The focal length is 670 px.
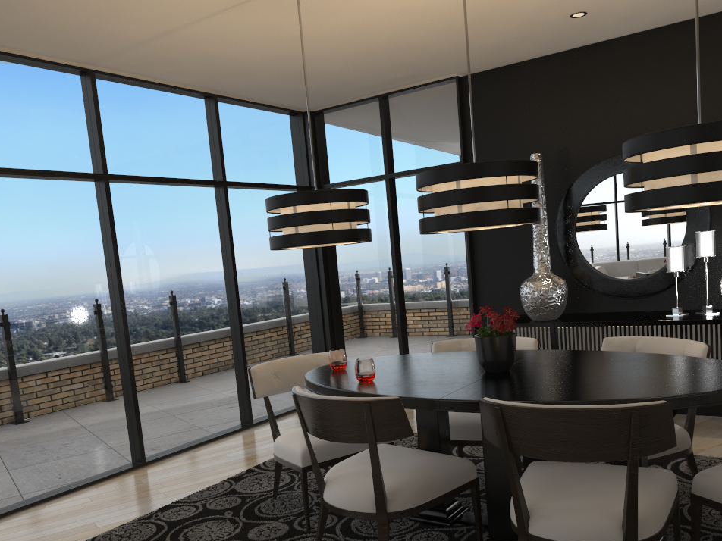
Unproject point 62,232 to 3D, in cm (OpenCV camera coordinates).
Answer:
(-193, -24, 438)

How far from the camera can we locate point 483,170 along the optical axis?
9.13 feet

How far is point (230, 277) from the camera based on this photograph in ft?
18.2

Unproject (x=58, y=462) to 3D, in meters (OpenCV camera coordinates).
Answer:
(-1.95, 1.23, 4.19)

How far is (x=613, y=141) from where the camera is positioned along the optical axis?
16.5 ft

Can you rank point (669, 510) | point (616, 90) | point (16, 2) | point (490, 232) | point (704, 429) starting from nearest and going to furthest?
point (669, 510)
point (16, 2)
point (704, 429)
point (616, 90)
point (490, 232)

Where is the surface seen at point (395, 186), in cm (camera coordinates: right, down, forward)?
(31, -74, 606)

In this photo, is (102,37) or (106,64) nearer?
(102,37)

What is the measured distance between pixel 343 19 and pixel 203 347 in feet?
8.63

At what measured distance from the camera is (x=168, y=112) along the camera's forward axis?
5.18 m

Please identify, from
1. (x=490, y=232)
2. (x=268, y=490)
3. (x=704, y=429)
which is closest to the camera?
(x=268, y=490)

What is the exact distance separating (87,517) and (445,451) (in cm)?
212

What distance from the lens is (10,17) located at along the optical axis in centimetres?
364

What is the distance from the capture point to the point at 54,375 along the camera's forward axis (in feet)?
13.9

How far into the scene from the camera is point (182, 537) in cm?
325

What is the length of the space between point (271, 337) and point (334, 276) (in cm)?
95

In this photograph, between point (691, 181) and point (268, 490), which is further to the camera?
point (268, 490)

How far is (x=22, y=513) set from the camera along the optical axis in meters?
3.88

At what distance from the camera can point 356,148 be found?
626 centimetres

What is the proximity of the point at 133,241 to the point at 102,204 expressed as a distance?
0.33 meters

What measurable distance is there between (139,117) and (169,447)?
7.94 ft

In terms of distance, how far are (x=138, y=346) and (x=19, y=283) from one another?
95 cm

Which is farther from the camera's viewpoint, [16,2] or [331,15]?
[331,15]
